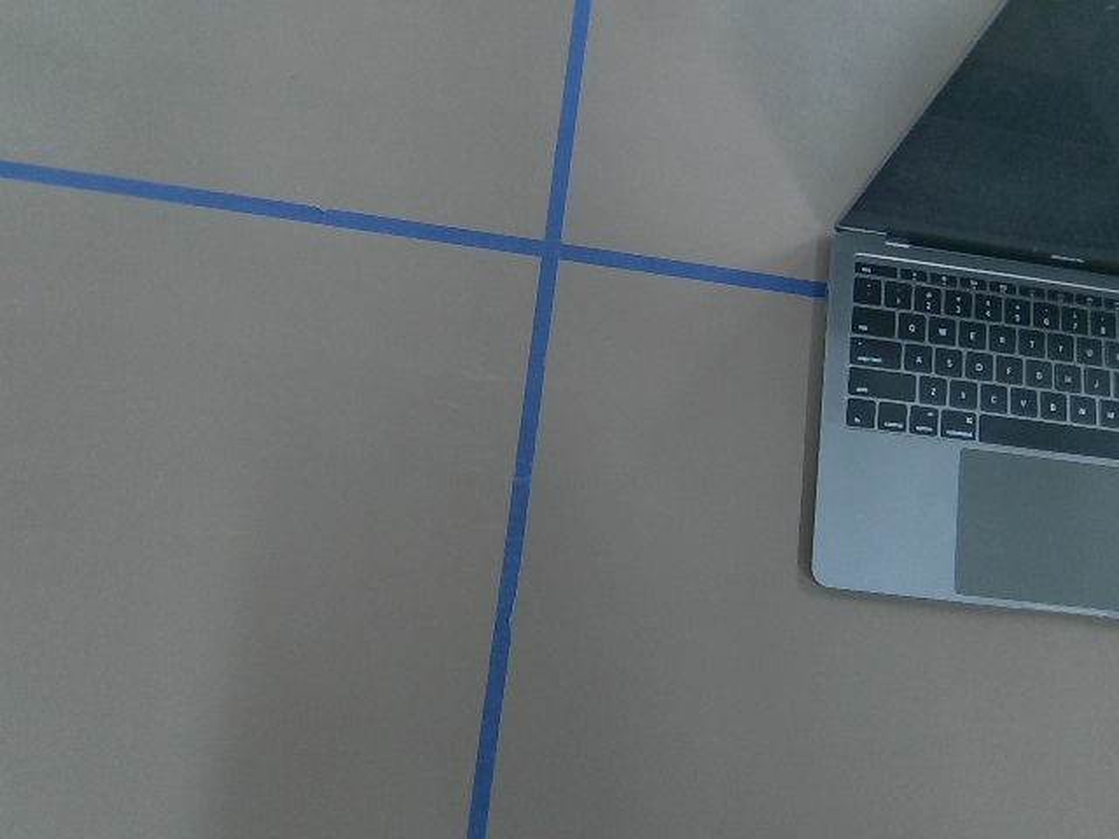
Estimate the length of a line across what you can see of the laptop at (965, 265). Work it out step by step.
True size ≈ 29.3 cm
Edge pixels: (965, 58), (965, 602)
Size in pixels = 602 − 58 = 544 px
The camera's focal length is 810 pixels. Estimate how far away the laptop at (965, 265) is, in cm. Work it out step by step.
Depth = focal length × true size ÷ size in pixels = 810 × 29.3 ÷ 544 = 43.6 cm
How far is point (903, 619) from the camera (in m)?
0.471
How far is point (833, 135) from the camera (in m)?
0.508
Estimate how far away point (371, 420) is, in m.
0.461
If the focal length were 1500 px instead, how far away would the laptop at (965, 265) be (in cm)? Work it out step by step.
Depth = focal length × true size ÷ size in pixels = 1500 × 29.3 ÷ 544 = 80.8 cm
